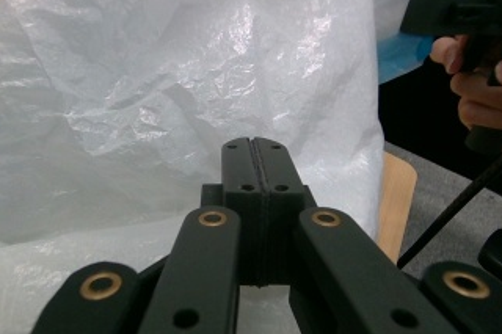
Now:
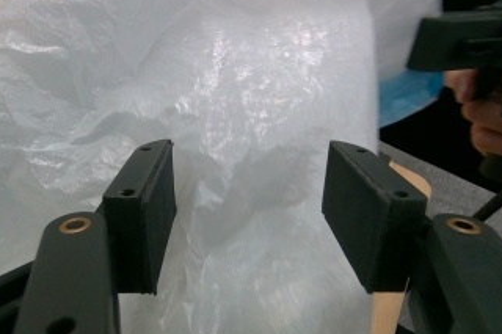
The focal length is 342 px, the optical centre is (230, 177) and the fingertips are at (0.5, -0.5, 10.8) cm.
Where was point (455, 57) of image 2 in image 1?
[446, 21]
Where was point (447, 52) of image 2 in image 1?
[439, 16]
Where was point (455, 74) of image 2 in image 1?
[444, 47]
